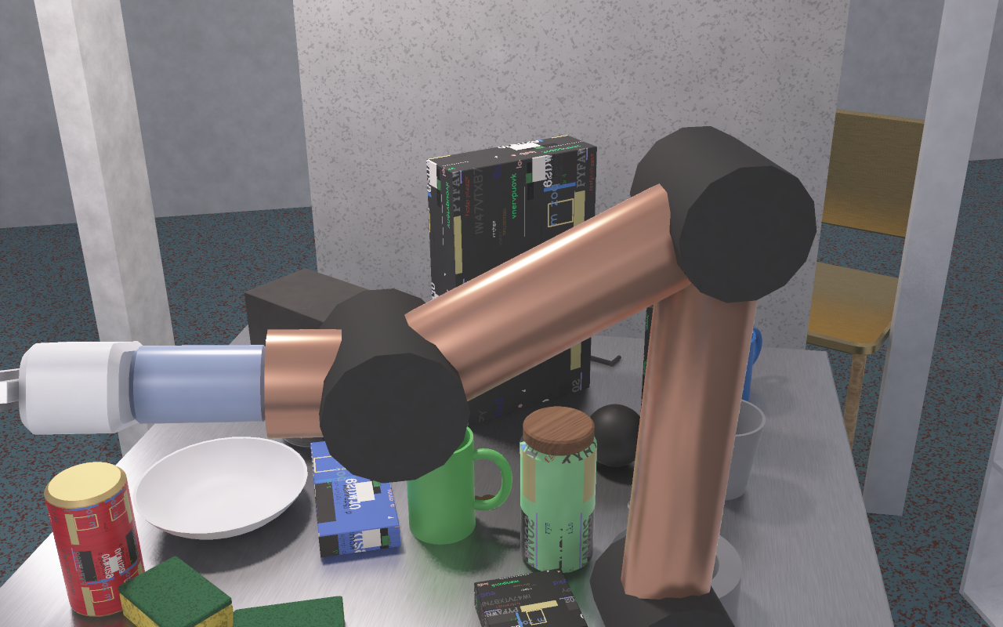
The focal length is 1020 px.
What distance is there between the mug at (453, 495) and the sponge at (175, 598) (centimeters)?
26
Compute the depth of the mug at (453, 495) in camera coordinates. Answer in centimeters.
96
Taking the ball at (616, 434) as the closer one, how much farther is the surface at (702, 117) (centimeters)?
45
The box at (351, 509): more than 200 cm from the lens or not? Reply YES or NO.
NO
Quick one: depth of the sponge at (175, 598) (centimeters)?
86
